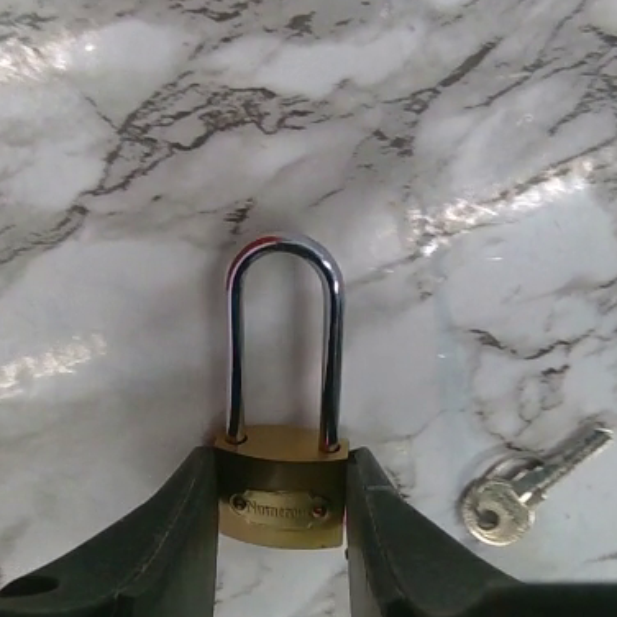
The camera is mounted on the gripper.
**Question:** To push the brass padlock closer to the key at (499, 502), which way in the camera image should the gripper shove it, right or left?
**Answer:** right

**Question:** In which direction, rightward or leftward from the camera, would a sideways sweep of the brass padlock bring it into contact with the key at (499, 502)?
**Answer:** rightward

